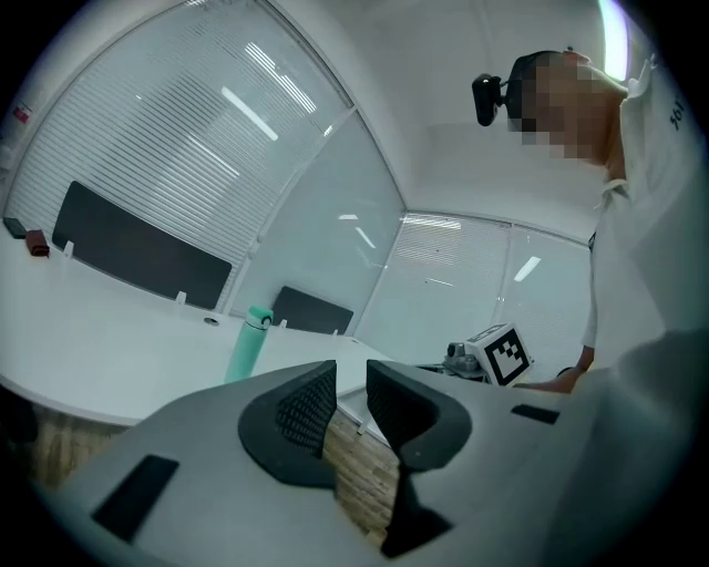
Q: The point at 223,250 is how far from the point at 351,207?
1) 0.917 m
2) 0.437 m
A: 1
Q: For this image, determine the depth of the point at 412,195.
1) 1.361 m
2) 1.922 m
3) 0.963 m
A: 2
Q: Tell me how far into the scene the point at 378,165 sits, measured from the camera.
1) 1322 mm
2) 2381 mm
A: 1
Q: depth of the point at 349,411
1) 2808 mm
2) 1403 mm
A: 2
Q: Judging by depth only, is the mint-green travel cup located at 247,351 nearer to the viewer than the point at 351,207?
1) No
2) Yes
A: 2
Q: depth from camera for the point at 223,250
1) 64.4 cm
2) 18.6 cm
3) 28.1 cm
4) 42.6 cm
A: 1
